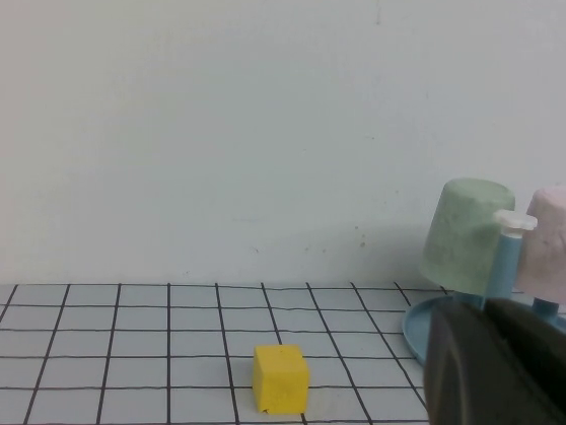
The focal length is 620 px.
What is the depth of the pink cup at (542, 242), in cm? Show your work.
Physical size ≈ 8.8 cm
Opposite edges: (542, 189), (542, 297)
Size in the image = 297 - 189 = 108 px
Distance = focal length * physical size / size in the image = 620 * 8.8 / 108 = 50.5 cm
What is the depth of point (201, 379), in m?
0.485
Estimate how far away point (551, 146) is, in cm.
64.1
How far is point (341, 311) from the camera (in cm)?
60.6
